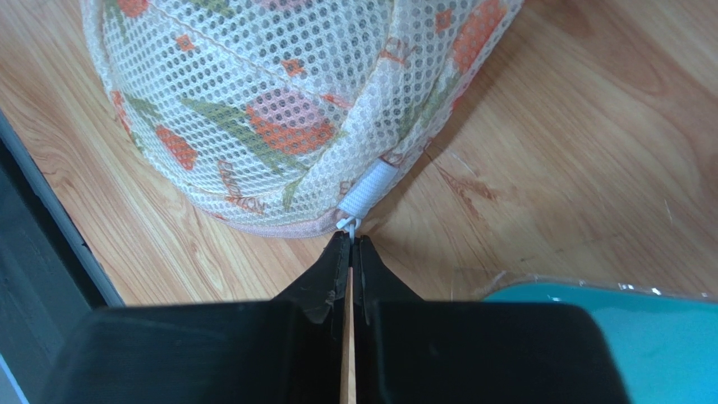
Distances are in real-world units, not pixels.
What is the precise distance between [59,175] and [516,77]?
0.271 m

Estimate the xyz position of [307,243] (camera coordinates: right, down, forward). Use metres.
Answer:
(-0.021, 0.019, 0.165)

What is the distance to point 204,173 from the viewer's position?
0.443 feet

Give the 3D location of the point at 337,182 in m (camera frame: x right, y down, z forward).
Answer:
(-0.006, -0.006, 0.127)

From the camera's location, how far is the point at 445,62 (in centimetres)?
10.8

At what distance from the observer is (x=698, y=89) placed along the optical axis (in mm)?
105

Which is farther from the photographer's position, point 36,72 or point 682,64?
point 36,72

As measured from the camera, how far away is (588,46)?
0.114m

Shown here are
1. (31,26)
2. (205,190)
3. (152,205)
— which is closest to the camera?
(205,190)

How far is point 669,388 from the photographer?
0.384ft

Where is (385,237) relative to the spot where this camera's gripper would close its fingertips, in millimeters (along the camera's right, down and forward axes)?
(13, -2, 0)

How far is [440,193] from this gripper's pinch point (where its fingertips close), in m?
0.040

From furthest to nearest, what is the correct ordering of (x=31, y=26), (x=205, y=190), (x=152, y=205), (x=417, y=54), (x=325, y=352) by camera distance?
(x=31, y=26)
(x=152, y=205)
(x=205, y=190)
(x=417, y=54)
(x=325, y=352)

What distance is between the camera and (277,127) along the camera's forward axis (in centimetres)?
11.7

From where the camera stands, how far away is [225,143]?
124mm

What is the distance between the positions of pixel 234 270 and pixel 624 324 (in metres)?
0.165

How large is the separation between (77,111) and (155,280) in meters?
0.113

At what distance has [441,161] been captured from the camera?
5.39 inches

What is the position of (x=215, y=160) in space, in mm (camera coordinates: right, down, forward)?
(-50, -15, 130)

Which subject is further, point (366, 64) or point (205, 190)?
point (205, 190)

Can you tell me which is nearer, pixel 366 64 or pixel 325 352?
pixel 325 352

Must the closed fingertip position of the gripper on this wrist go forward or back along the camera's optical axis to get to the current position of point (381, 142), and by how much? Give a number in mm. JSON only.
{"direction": "back", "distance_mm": 33}

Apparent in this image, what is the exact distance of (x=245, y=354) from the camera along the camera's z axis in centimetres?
3.2

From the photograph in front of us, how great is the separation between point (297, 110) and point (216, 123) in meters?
0.030

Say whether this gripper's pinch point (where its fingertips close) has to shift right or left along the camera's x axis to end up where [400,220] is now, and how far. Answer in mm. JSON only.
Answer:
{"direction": "right", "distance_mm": 19}

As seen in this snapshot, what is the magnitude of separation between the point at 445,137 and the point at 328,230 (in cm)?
5.7

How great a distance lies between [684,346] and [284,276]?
15.0 centimetres
